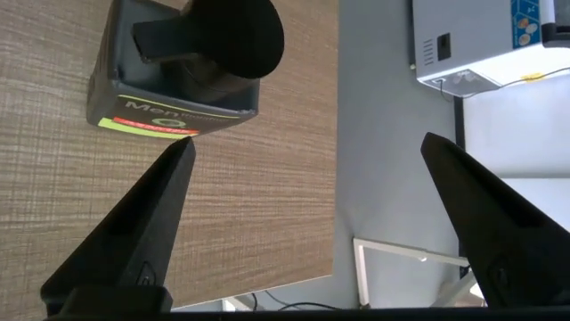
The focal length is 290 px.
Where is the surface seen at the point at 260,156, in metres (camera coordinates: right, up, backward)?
(-0.020, 0.002, -0.248)

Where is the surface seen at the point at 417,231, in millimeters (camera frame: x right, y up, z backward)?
(814, -445, -1764)

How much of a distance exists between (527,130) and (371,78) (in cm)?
121.5

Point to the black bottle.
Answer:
[178, 80]

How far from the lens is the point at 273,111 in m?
0.260

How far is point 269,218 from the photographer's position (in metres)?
0.250

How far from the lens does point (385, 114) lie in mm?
1638

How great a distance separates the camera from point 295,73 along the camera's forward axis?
278 mm

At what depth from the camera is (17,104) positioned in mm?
153

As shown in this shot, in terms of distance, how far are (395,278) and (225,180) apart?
165.0cm

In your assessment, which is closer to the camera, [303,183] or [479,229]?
[479,229]

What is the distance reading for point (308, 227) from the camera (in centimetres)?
27.7

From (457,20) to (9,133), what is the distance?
196.7 cm

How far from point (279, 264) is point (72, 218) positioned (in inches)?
6.23

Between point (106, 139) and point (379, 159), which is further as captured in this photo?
point (379, 159)

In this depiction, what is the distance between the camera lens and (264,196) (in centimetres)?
24.9

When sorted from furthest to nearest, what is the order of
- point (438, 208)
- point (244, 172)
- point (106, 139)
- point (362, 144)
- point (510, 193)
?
point (438, 208)
point (362, 144)
point (244, 172)
point (106, 139)
point (510, 193)

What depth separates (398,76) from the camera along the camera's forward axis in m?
1.760
